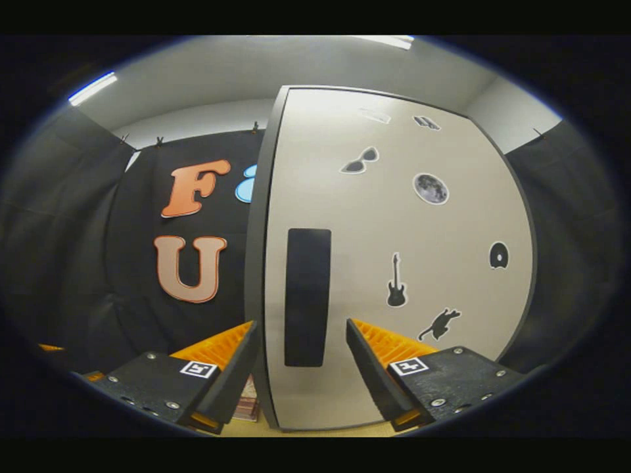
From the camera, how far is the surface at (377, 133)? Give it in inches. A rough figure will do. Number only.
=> 9
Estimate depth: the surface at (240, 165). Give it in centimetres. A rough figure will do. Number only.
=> 78
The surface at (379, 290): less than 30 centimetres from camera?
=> yes
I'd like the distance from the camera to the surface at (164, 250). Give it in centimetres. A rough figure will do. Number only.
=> 66
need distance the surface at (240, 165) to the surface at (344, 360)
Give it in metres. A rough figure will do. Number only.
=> 0.84
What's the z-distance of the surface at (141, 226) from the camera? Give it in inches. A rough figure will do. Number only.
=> 26
